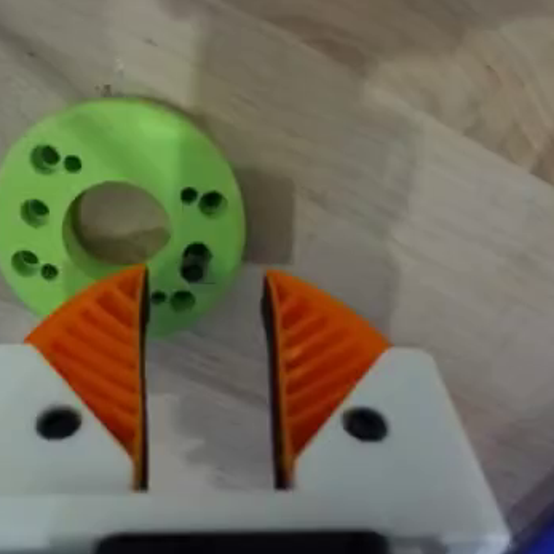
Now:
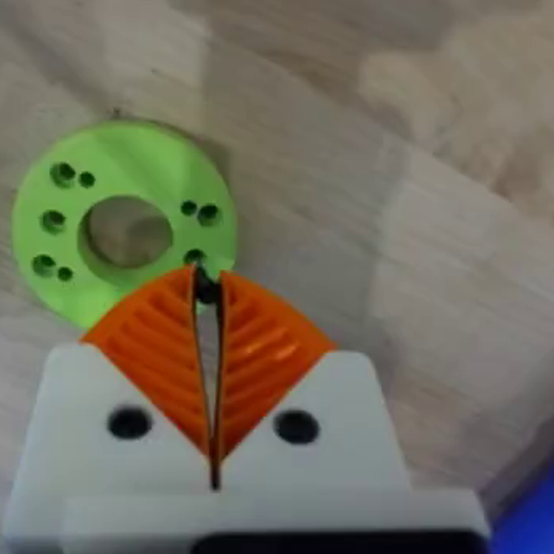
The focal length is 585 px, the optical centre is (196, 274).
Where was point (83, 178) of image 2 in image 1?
[69, 162]
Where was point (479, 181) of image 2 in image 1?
[517, 163]
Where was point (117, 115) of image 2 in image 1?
[107, 91]
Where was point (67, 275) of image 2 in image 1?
[52, 273]
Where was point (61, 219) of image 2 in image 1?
[44, 209]
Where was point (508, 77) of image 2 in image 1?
[551, 43]
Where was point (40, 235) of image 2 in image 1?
[21, 228]
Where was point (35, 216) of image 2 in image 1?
[15, 206]
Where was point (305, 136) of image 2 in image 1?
[320, 113]
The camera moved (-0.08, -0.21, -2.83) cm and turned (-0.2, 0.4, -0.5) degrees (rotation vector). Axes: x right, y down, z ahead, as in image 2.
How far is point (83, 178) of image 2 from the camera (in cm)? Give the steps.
Same point in image 1: (69, 162)
Lens distortion: small
With the camera's turn undone = (69, 162) rotated by (0.2, -0.4, 0.5) degrees = (66, 159)
Parallax in y = 159 - 178 = -19 px
Pixels from centre = 159 - 274 = -115 px
Depth = (focal length * move down - pixels from centre * move ahead) / parallax = (585 * (-0.21) - (-115) * (-2.83)) / (-19) = (-122.85 - 325.45) / (-19) = -448.3 / (-19) = 23.6 cm
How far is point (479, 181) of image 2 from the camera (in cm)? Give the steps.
Same point in image 1: (517, 163)
Lens distortion: small
With the camera's turn undone = (517, 163) rotated by (0.2, -0.4, 0.5) degrees = (513, 164)
Parallax in x = 513 - 479 = 34 px
Pixels from centre = 513 - 196 = 317 px
Depth = (focal length * move right - pixels from centre * move ahead) / parallax = (585 * (-0.08) - 317 * (-2.83)) / 34 = (-46.8 - (-897.11)) / 34 = 850.31 / 34 = 25.0 cm
